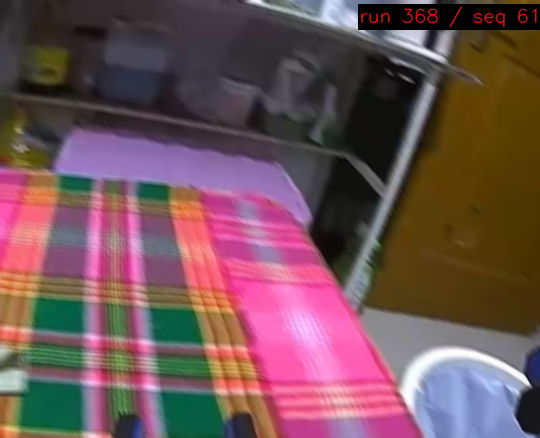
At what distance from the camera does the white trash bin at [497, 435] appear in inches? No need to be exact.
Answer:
Roughly 17 inches.
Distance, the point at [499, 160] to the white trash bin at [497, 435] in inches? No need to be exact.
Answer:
Roughly 39 inches.
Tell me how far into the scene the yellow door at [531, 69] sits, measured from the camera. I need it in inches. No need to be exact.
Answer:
Roughly 45 inches.
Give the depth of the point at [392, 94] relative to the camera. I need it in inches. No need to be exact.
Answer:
Roughly 53 inches.
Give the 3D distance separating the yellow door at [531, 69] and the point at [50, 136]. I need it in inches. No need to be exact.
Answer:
Roughly 52 inches.
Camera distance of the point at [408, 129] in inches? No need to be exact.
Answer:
Roughly 41 inches.
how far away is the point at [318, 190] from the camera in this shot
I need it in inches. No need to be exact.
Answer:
Roughly 59 inches.
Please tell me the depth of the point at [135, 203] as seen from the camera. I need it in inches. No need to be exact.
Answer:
Roughly 18 inches.
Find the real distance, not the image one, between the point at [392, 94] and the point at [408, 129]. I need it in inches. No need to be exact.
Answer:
Roughly 14 inches.
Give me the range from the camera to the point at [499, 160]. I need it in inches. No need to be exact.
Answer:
Roughly 49 inches.
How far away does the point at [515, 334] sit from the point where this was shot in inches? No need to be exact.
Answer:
Roughly 63 inches.
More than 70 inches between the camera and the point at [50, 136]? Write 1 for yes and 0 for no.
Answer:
0
